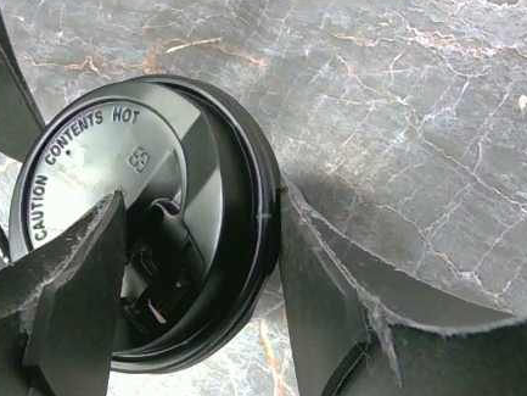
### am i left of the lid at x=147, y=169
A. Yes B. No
B

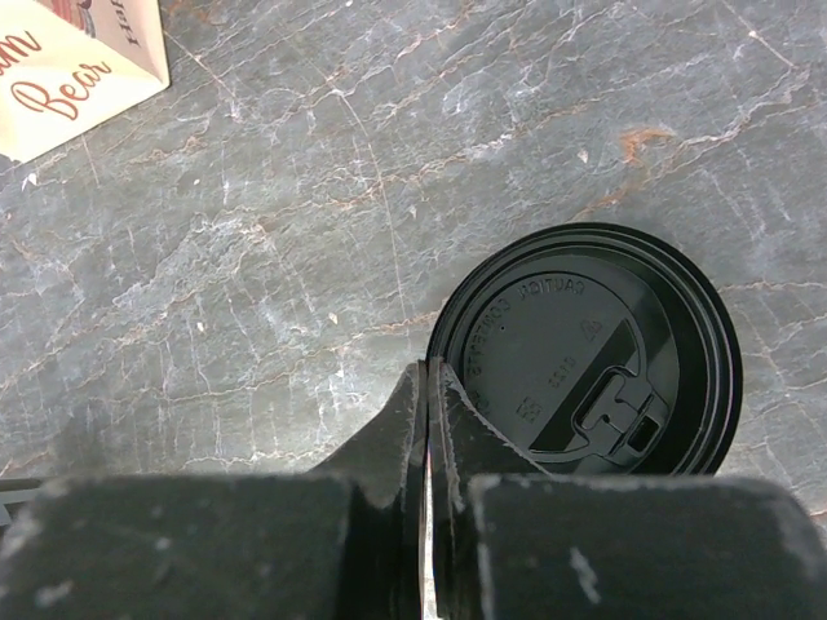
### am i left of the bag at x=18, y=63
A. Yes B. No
B

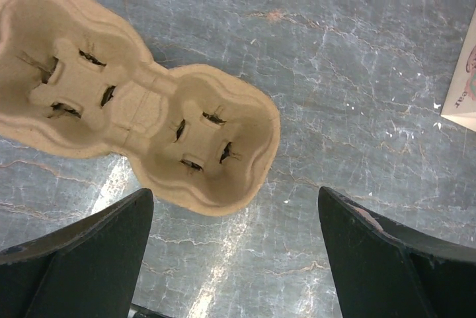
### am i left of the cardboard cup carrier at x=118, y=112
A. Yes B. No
B

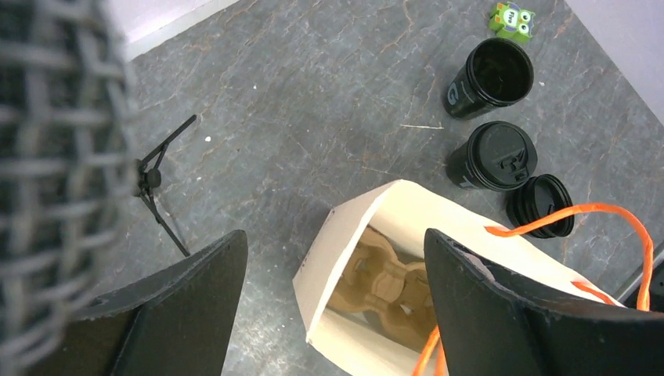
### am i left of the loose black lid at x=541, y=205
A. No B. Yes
B

